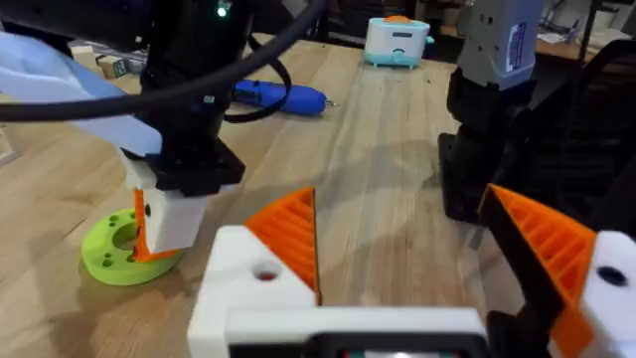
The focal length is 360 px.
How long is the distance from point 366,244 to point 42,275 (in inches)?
11.95

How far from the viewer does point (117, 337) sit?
28.2 cm

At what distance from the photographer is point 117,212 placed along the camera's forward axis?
363 mm

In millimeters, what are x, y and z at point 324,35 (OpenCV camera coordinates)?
(46, -734, 1805)

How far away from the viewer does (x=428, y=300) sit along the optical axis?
1.101 ft

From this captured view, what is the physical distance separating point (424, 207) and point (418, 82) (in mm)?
417

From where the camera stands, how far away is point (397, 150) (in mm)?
541

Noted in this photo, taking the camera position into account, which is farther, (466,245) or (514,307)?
(466,245)

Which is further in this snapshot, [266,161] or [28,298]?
[266,161]

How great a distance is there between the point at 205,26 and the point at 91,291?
9.81 inches

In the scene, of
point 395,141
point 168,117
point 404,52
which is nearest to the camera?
point 168,117

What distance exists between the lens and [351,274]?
0.351 metres

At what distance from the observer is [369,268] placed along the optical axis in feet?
1.182

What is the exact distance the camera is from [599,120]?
3.786ft

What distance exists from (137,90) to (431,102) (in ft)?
1.749

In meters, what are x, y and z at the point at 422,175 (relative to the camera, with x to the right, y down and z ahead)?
(0.148, -0.010, 0.497)

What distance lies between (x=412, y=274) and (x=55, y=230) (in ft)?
1.181

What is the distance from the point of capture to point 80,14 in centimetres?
17.3

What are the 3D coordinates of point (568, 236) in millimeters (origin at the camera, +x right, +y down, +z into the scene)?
(96, 20, 137)

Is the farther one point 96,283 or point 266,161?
point 266,161

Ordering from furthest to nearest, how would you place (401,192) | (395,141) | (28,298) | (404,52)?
1. (404,52)
2. (395,141)
3. (401,192)
4. (28,298)

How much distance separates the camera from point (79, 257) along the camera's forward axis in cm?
34.0

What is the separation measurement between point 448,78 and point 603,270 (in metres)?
0.766
